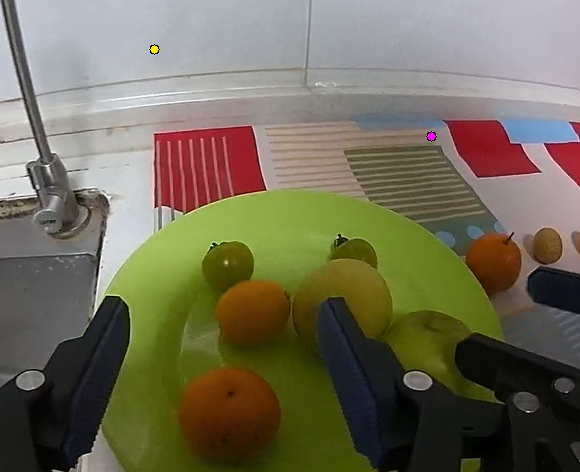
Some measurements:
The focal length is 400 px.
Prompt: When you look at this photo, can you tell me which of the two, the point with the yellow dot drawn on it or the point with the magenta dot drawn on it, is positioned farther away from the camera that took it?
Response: point with the magenta dot drawn on it

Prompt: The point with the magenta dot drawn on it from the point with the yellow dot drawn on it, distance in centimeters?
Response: 27.8

